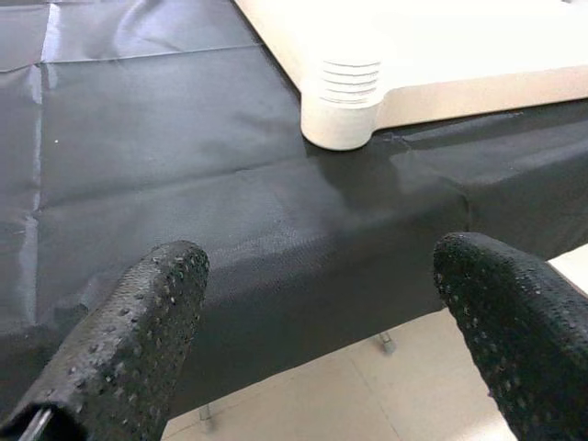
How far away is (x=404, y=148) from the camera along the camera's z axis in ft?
0.91

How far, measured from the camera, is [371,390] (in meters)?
0.86

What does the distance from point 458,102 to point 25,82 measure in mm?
361

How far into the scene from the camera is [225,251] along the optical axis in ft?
0.68

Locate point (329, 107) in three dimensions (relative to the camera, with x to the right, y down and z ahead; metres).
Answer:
(0.021, -0.077, 0.251)

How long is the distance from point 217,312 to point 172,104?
186 millimetres

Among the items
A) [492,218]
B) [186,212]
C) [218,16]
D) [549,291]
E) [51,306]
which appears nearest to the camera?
[549,291]

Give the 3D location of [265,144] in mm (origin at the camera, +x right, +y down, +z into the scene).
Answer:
(-24, -57, 273)

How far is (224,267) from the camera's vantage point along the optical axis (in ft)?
0.67

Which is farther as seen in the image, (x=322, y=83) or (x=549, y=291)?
(x=322, y=83)

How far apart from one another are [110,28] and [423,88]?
336 mm

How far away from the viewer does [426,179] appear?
256 mm

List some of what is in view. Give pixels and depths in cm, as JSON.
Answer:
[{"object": "collar", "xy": [341, 101], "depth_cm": 24.5}]

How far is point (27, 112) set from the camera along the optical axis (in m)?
0.28

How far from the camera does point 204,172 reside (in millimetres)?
248

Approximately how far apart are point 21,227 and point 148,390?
19.2 cm

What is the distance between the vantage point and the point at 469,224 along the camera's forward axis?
254mm

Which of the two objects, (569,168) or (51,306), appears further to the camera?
(569,168)
